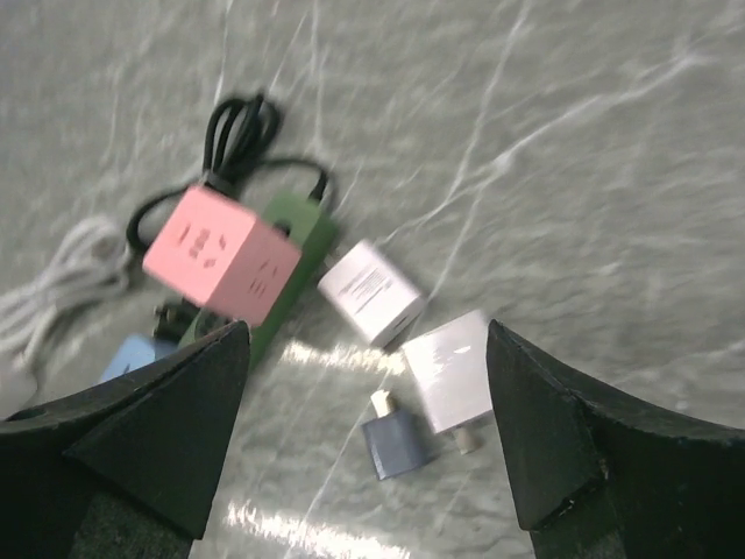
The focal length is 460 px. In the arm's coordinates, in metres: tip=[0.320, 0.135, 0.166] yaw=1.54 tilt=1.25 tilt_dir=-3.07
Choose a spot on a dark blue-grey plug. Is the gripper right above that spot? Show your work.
Dark blue-grey plug: pixel (397, 448)
Where the gripper would land: (443, 382)
Error right in the picture ≈ -0.028 m
Error up in the picture ≈ -0.036 m
Picture right, in the arm's axes = (cos(yaw), sin(yaw)) = (cos(1.54), sin(1.54)) = (0.031, 1.000)
Picture up, in the arm's axes = (-sin(yaw), cos(yaw)) = (-1.000, 0.031)
Move = error right · picture right + error up · picture up = -0.028 · (0.031, 1.000) + (-0.036) · (-1.000, 0.031) = (0.035, -0.029) m
New position = tip + move = (0.320, 0.135) + (0.035, -0.029) = (0.355, 0.106) m
Distance to move = √(0.035² + (-0.029)²) = 0.045 m
Lined up (within 0.02 m)? 0.045 ≥ 0.02, so no
